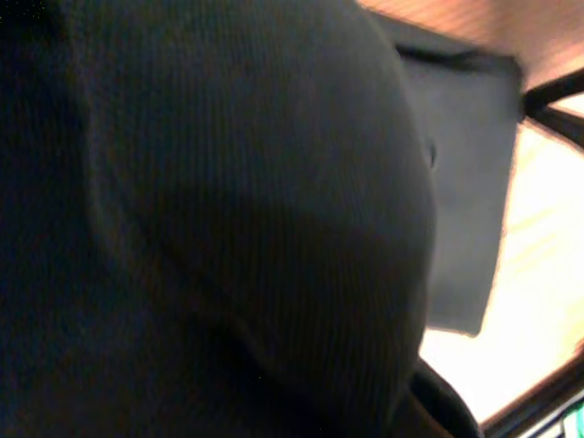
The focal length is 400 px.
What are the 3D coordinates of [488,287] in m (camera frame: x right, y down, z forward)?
(0.136, 0.047, 0.261)

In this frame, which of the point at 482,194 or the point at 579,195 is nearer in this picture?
the point at 482,194

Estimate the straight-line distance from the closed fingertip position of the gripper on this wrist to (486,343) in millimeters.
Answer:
238

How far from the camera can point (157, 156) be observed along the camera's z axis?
0.234ft

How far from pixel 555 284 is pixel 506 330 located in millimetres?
53

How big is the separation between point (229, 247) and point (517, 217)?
0.256m

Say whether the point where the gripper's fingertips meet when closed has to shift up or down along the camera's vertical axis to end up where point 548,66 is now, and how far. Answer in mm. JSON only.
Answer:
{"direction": "up", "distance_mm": 133}

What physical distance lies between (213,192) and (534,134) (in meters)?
0.258

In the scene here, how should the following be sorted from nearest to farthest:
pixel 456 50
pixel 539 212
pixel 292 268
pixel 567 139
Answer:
pixel 292 268, pixel 567 139, pixel 456 50, pixel 539 212

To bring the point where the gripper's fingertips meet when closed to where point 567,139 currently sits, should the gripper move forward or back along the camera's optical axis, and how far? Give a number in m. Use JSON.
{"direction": "forward", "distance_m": 0.106}

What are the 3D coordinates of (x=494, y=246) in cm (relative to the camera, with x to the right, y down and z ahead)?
(13.6, 1.8, 25.4)

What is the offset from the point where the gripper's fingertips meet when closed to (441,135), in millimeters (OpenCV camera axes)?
(81, -83, 132)

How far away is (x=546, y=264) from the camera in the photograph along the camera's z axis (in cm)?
27.9

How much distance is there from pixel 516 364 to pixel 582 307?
0.073 m

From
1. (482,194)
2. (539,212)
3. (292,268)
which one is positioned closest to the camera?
(292,268)

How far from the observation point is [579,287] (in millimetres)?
294

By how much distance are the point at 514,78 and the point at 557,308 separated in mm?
183

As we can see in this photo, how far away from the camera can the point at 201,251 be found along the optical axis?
2.75 inches

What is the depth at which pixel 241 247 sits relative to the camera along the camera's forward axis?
69mm

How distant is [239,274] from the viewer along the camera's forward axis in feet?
0.226

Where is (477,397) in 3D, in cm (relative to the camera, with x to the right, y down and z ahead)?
(14.3, 13.7, 29.1)

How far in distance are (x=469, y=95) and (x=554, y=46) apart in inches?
2.88

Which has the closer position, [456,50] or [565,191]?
[456,50]

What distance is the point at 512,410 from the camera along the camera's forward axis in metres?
0.303

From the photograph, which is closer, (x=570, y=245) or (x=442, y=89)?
(x=442, y=89)

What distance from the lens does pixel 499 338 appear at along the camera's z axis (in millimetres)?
283

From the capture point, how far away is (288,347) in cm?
6.8
